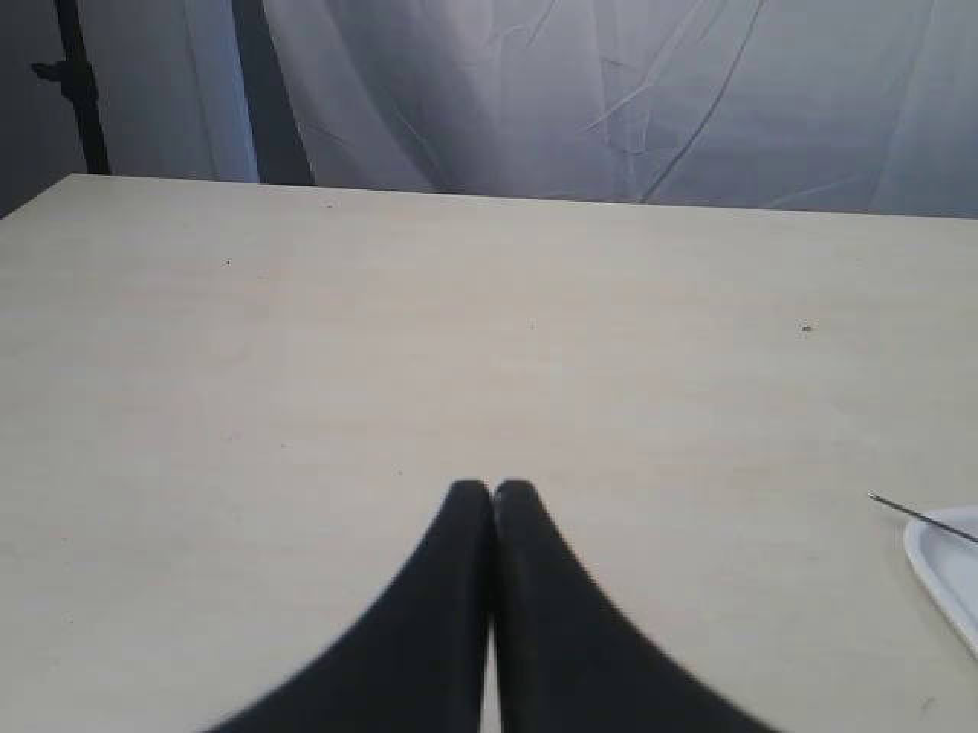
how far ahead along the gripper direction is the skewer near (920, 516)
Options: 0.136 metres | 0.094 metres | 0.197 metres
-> 0.197 metres
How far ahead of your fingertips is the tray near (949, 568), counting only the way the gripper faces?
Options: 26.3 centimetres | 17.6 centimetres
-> 17.6 centimetres
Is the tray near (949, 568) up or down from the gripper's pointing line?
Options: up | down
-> down
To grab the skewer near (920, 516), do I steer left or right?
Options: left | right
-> right
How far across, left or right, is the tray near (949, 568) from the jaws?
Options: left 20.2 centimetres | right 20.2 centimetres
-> right 20.2 centimetres
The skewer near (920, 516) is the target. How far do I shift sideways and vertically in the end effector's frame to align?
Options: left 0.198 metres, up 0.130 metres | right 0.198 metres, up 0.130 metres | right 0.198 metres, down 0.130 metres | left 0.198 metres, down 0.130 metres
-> right 0.198 metres, down 0.130 metres
